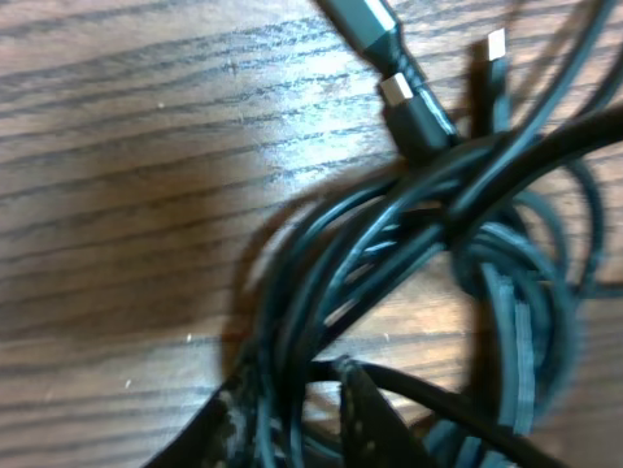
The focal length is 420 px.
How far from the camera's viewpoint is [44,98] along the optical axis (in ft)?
0.309

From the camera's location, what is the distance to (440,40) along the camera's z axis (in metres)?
0.111

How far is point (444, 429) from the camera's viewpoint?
12.8 cm

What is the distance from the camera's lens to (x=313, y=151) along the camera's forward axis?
0.356 ft

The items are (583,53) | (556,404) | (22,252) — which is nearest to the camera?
(22,252)

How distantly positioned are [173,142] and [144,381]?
6.2 centimetres

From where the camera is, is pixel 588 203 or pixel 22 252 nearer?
pixel 22 252

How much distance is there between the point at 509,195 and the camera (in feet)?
0.344

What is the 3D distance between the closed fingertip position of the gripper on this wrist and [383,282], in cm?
3.4

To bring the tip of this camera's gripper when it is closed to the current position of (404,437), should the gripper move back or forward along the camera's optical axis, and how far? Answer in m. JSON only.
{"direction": "back", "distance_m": 0.033}

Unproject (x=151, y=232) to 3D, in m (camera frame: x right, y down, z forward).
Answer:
(-0.040, 0.000, 0.103)

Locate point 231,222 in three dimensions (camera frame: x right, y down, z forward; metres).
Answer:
(-0.020, -0.003, 0.107)

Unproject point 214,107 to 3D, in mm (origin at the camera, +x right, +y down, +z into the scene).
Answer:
(-23, -31, 102)

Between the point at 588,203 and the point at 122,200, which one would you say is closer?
the point at 122,200

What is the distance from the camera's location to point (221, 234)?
4.22 inches

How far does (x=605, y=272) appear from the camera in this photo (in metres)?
0.135

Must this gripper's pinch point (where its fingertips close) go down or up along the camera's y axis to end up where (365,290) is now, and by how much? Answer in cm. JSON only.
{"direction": "up", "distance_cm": 1.9}

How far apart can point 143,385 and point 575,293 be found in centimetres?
13.1

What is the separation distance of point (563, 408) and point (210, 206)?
0.132 meters

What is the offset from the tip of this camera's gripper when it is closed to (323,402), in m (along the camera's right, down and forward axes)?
(0.006, 0.015, 0.026)

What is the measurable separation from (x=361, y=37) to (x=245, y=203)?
50mm

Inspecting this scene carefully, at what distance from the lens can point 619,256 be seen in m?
0.135

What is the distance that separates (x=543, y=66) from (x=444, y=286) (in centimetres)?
6.8

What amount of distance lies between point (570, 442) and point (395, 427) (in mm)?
118

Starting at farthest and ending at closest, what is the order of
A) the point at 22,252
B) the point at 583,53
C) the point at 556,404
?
the point at 556,404 > the point at 583,53 > the point at 22,252

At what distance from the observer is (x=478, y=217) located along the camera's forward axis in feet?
0.351
